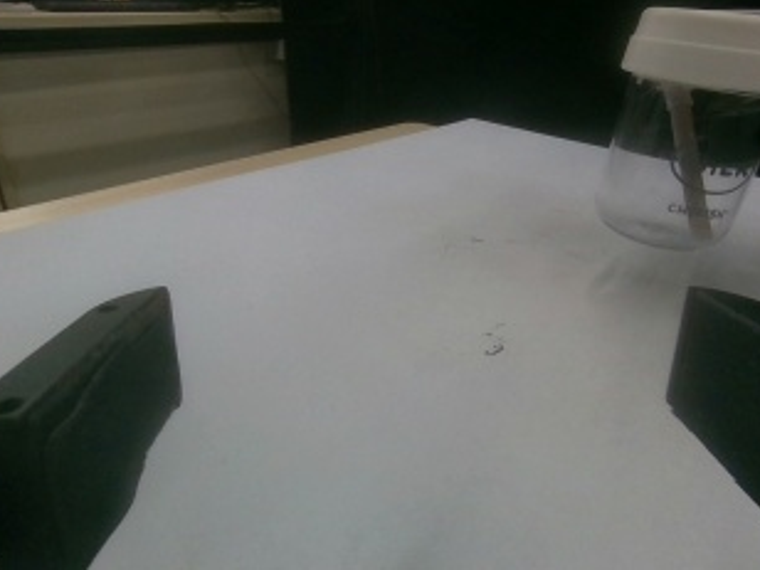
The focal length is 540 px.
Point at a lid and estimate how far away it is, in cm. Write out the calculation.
Position in the image: (721, 50)
Endpoints: (722, 88), (727, 10)
Apparent size = sqrt((727 - 722)**2 + (88 - 10)**2) = 78 px
Real size ~ 3.3 cm
Depth = focal length * real size / apparent size = 540 * 3.3 / 78 = 22.8 cm
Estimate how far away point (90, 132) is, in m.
1.451
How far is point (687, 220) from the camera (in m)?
0.277
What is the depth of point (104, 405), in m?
0.070
